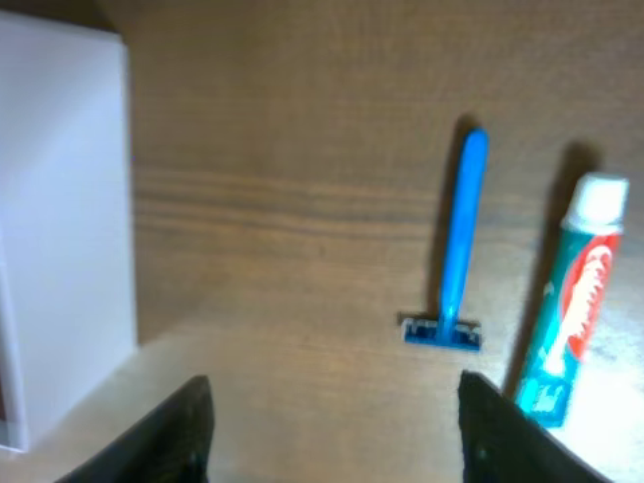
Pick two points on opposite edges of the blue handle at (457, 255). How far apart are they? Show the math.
True size ≈ 10.8 cm
Endpoints: (443, 340), (478, 129)
Size in pixels = √((478 − 443)² + (340 − 129)²) = 214 px
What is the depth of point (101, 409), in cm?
31.2
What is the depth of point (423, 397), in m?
0.256
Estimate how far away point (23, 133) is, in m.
0.170
